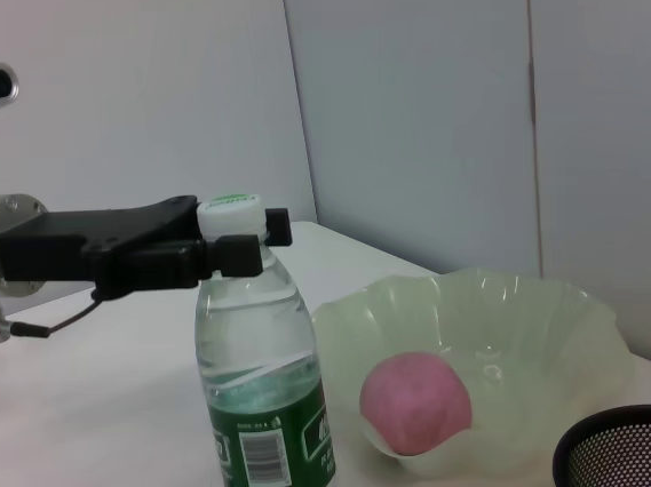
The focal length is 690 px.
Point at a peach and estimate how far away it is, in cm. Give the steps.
Pixel: (418, 400)
Endpoints: (372, 425), (457, 376)
Apparent size = sqrt((457 - 372)**2 + (425 - 376)**2) = 98 px
Real size ~ 5.9 cm
Depth = focal length * real size / apparent size = 690 * 5.9 / 98 = 41.5 cm
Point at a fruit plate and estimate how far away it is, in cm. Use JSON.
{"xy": [537, 316], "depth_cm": 49.5}
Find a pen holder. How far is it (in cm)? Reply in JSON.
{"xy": [605, 446], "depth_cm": 28.1}
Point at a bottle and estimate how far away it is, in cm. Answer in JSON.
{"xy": [259, 377], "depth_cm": 33.3}
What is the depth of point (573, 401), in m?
0.43
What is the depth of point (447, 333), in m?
0.53
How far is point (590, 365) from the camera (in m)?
0.44
